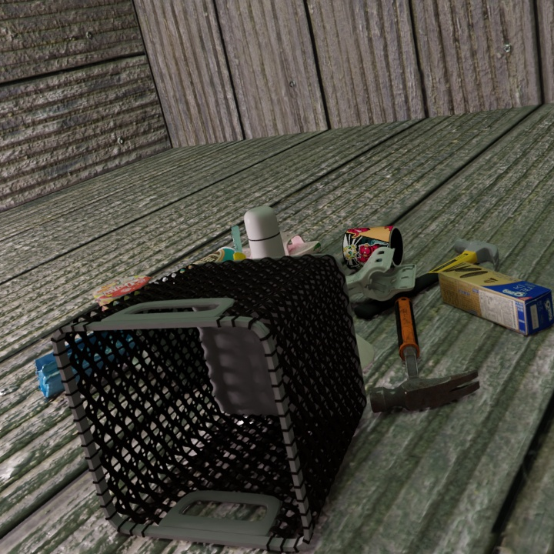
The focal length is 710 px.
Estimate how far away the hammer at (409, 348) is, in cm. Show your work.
Edges: (407, 297), (407, 410)
Physical span across the view ≈ 16.3 cm
Span in the image = 410 - 297 = 113 px
Distance = focal length * physical span / span in the image = 710 * 16.3 / 113 = 102.4 cm
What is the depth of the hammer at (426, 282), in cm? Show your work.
Edges: (353, 304), (497, 248)
Physical span across the view ≈ 27.4 cm
Span in the image = sqrt((497 - 353)^2 + (304 - 248)^2) = 155 px
Distance = focal length * physical span / span in the image = 710 * 27.4 / 155 = 125.5 cm
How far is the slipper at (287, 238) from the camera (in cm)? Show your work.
Edges: (242, 247), (320, 243)
Physical span across the view ≈ 17.5 cm
Span in the image = sqrt((320 - 242)^2 + (247 - 243)^2) = 78 px
Distance = focal length * physical span / span in the image = 710 * 17.5 / 78 = 159.3 cm
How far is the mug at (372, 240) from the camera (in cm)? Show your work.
Edges: (342, 248), (403, 248)
Physical span across the view ≈ 12.2 cm
Span in the image = 403 - 342 = 61 px
Distance = focal length * physical span / span in the image = 710 * 12.2 / 61 = 142.0 cm
